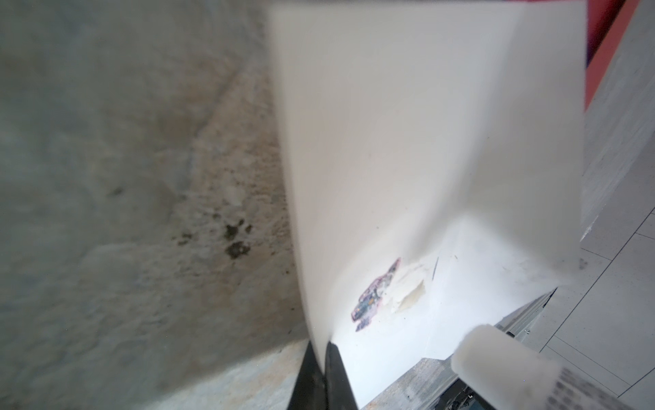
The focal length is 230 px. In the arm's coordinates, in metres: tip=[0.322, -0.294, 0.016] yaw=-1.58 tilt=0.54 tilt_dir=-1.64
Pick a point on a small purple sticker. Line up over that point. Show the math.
Small purple sticker: at (365, 311)
Spot straight below the gripper: (305, 336)
Offset right in the picture ≈ 0.031 m
Offset up in the picture ≈ -0.001 m
Picture right, in the arm's axes = (cos(yaw), sin(yaw)) = (cos(-1.58), sin(-1.58)) = (-0.009, -1.000)
Picture up, in the arm's axes = (-sin(yaw), cos(yaw)) = (1.000, -0.009)
Move = offset right × picture right + offset up × picture up = 0.031 × (-0.009, -1.000) + (-0.001) × (1.000, -0.009) = (-0.001, -0.031) m
Target = tip + move = (0.322, -0.294) + (-0.001, -0.031) = (0.321, -0.325) m
Length of the move = √((-0.001)² + (-0.031)²) = 0.031 m
Lined up before moving (within 0.02 m)? 0.031 ≥ 0.02, so no
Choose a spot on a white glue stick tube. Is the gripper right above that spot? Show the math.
White glue stick tube: at (517, 380)
Spot straight below the gripper: (305, 336)
Offset right in the picture ≈ 0.047 m
Offset up in the picture ≈ 0.012 m (as if seen from straight overhead; perspective puts the point's pixel below the landing spot)
Picture right, in the arm's axes = (cos(yaw), sin(yaw)) = (cos(-1.58), sin(-1.58)) = (-0.009, -1.000)
Picture up, in the arm's axes = (-sin(yaw), cos(yaw)) = (1.000, -0.009)
Move = offset right × picture right + offset up × picture up = 0.047 × (-0.009, -1.000) + 0.012 × (1.000, -0.009) = (0.012, -0.047) m
Target = tip + move = (0.322, -0.294) + (0.012, -0.047) = (0.334, -0.341) m
Length of the move = √(0.012² + (-0.047)²) = 0.049 m
Lined up (within 0.02 m)? 0.049 ≥ 0.02, so no
